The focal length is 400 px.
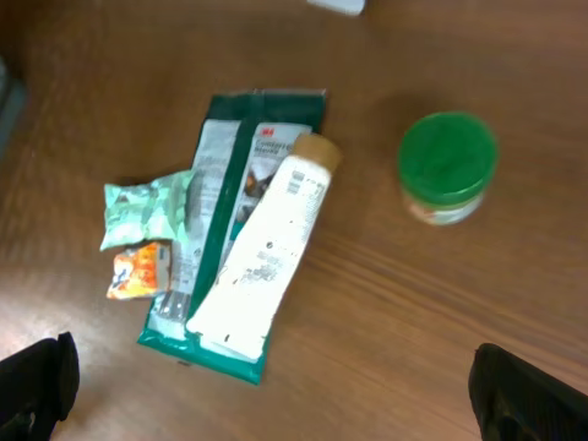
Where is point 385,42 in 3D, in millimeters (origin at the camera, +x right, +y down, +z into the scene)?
(98, -193, 437)

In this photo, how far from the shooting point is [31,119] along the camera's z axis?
0.58 metres

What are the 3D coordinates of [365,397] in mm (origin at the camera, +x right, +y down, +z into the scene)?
(61, 152, 345)

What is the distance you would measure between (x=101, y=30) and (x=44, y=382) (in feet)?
2.14

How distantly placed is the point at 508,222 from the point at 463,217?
3.8cm

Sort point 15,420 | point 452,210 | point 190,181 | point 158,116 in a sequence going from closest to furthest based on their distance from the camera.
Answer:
point 15,420, point 452,210, point 190,181, point 158,116

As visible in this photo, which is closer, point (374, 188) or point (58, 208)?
point (374, 188)

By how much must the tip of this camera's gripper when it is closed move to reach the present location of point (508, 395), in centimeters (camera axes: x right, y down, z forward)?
(5.0, 0.0, -1.2)

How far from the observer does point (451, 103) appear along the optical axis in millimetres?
397

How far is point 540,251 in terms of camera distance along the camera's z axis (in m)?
0.34

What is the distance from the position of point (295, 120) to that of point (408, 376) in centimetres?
27.2

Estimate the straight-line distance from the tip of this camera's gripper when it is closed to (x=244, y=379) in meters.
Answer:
0.31

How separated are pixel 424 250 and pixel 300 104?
0.664ft

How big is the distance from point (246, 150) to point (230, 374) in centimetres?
23.1

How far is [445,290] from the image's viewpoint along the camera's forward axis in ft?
1.16

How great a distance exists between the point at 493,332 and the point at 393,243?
10.7cm

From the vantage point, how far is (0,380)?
0.07m

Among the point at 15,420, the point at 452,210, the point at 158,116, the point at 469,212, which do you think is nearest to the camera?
the point at 15,420

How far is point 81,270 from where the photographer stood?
1.542 ft

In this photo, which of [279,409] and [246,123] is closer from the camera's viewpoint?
[279,409]

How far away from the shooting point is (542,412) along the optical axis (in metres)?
0.07

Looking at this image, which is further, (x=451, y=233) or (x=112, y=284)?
(x=112, y=284)

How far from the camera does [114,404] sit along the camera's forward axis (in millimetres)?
409

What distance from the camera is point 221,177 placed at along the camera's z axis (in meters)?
0.43

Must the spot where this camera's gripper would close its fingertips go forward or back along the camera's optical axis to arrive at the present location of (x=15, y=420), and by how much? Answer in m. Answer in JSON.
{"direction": "back", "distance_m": 0.020}

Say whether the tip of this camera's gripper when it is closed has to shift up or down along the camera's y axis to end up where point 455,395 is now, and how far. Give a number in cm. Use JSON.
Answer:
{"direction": "down", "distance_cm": 10.6}

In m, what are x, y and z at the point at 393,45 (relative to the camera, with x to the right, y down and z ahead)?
(0.106, -0.187, 0.433)
